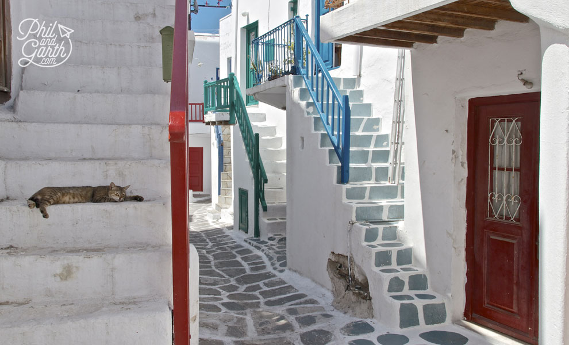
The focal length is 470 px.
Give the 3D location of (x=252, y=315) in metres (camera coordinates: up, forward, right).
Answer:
(-1.63, 5.42, -0.37)

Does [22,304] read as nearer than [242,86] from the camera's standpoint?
Yes

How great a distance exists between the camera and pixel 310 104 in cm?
686

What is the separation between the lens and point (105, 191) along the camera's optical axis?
327cm

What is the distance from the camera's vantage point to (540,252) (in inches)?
123

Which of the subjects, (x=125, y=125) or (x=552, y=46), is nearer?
(x=552, y=46)

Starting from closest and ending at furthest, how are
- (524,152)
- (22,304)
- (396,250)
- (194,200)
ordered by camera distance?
(22,304)
(524,152)
(396,250)
(194,200)

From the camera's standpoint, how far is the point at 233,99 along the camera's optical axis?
1131 centimetres

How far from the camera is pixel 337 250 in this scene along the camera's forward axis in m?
5.88

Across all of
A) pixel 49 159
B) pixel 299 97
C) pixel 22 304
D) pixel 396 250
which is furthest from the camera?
pixel 299 97

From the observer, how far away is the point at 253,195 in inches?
411

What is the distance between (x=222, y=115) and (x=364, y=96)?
4452 mm

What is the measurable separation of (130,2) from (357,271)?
433 centimetres

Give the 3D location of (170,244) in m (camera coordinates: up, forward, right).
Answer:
(-0.46, 3.02, -0.73)

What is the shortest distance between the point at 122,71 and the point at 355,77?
4.62 metres

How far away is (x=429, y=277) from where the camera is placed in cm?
505

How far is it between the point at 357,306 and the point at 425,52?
2.85 meters

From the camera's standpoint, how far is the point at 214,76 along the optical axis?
21.1 m

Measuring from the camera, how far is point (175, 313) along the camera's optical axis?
95.3 inches

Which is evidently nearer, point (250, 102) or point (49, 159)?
point (49, 159)

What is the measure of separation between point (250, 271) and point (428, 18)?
4.89 m

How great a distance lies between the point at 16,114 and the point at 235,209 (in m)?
7.70

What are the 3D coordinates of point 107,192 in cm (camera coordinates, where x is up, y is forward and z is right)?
(-14, 327, -122)
